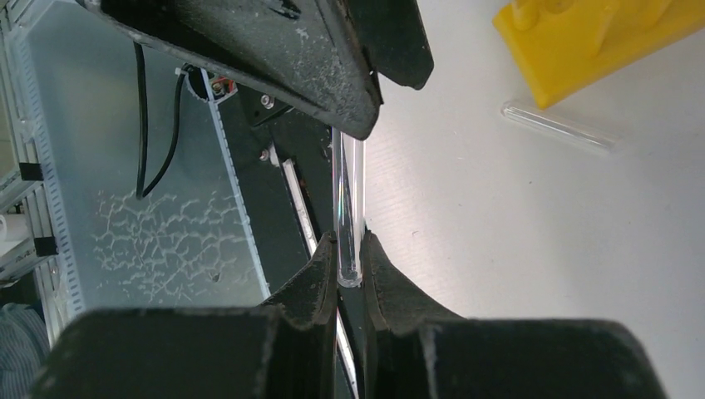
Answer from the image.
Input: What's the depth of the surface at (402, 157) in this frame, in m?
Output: 0.298 m
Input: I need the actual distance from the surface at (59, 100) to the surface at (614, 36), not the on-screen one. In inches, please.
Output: 27.2 in
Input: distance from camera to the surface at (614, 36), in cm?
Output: 22.1 cm
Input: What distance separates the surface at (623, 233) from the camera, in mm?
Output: 232 mm
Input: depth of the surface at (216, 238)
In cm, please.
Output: 38.9 cm
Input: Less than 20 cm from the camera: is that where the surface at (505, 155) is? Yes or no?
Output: no
